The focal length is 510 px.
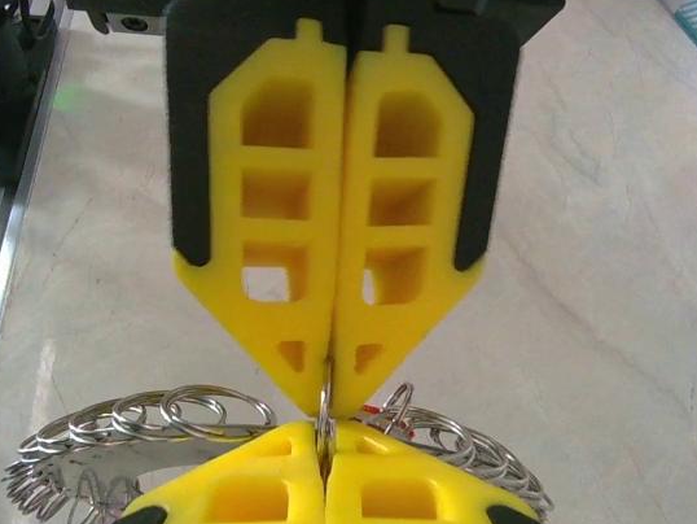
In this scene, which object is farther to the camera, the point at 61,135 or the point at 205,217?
the point at 61,135

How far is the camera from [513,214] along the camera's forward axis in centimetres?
42.2

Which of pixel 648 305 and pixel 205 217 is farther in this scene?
pixel 648 305

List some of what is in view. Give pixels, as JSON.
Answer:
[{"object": "keyring", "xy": [187, 411]}]

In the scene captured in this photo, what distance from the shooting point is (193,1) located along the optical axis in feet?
0.223

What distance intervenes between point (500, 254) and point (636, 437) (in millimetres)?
149

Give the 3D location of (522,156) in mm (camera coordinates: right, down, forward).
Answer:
(155, -95, 464)

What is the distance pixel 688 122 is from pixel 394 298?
58.6 cm

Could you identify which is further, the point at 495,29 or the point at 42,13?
the point at 42,13

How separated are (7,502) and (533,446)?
294 mm

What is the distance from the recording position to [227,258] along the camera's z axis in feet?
0.250

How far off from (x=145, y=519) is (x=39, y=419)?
0.263 metres

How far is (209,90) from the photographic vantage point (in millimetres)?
70

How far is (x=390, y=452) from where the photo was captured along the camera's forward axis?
79 mm

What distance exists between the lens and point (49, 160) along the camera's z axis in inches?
14.46

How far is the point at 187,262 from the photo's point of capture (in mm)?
75

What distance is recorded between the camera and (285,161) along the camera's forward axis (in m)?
0.074

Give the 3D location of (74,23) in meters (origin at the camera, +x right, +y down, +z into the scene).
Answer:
(-0.258, -0.224, 0.459)
